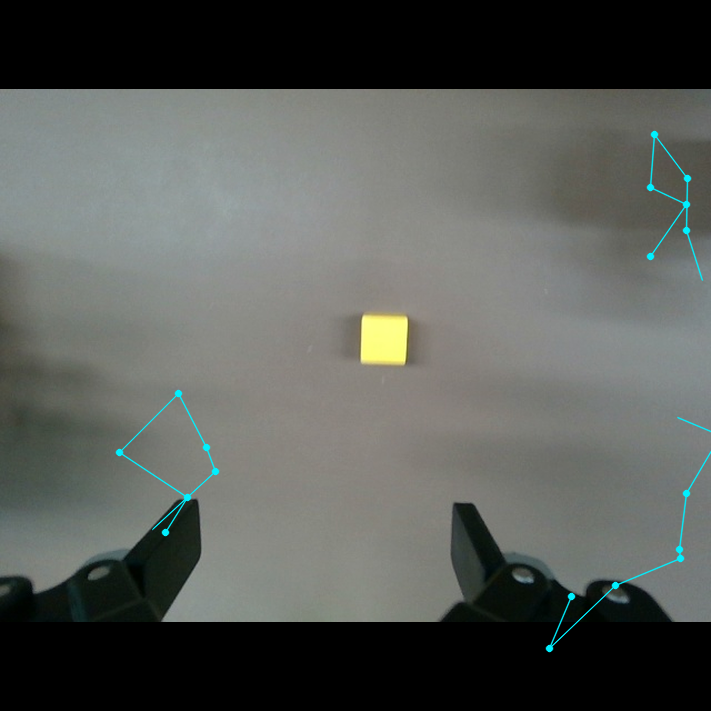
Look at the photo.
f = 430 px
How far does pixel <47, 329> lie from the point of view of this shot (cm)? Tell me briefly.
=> 54.2 cm, roughly.
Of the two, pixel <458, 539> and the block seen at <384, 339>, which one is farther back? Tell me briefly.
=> The block seen at <384, 339>, by depth.
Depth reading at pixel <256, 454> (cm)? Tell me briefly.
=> Looks like 55.5 cm.
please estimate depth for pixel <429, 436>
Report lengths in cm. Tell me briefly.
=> Maybe 53.4 cm.
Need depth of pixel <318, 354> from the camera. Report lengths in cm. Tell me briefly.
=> That's 52.4 cm.
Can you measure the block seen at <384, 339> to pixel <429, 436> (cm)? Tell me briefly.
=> Approximately 14.5 cm.
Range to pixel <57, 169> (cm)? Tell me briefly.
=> Depth: 50.2 cm.
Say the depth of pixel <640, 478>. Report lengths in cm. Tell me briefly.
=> Close to 52.4 cm.
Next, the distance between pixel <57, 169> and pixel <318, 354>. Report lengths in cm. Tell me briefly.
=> Best guess: 37.7 cm.
